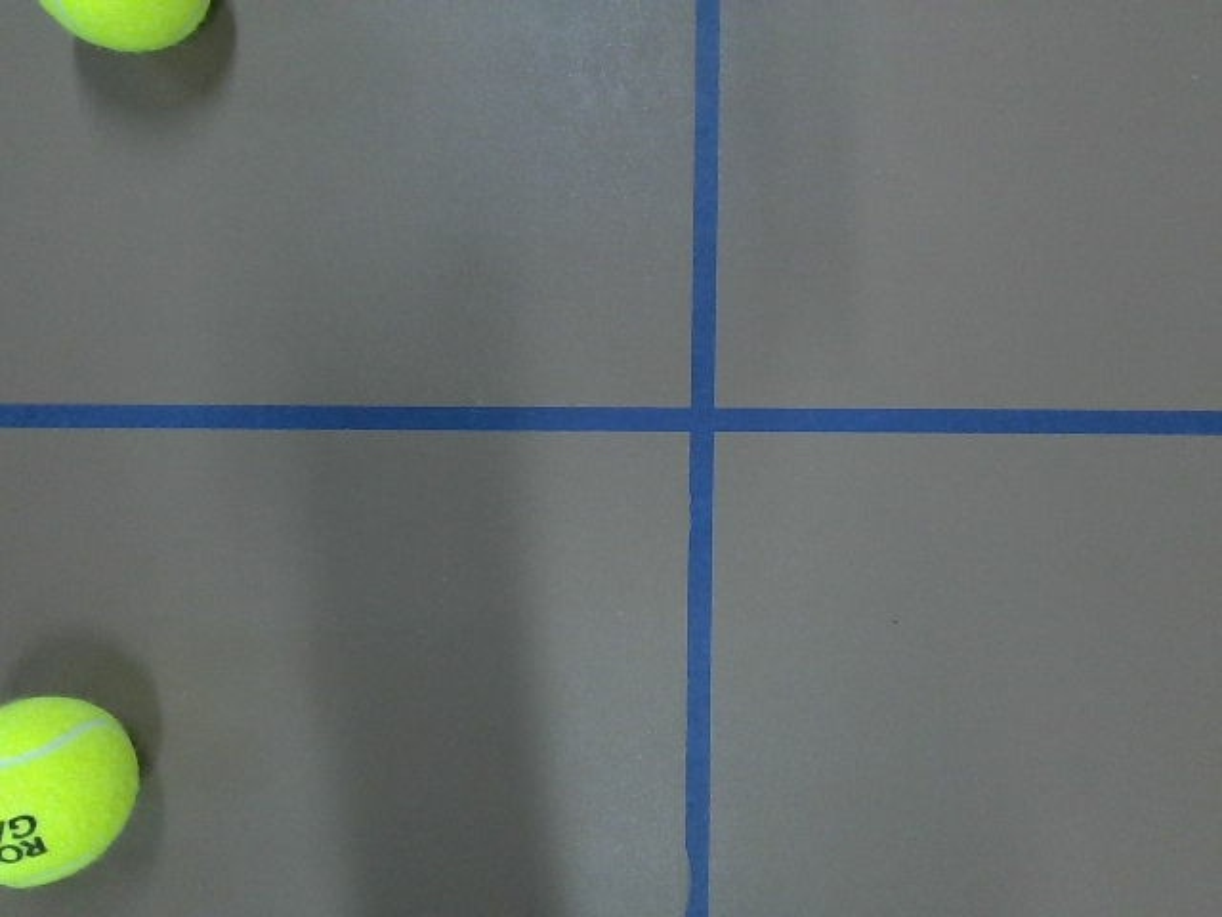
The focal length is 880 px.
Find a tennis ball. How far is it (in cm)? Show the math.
Pixel: (69, 772)
Endpoints: (69, 700), (69, 874)
Size in pixels = 874 - 700 = 174 px
Actual size: about 6.3 cm
Distance from the camera = focal length * actual size / size in pixels = 880 * 6.3 / 174 = 31.9 cm
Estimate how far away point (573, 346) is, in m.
0.370
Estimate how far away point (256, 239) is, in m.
0.370
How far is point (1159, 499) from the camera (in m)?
0.369
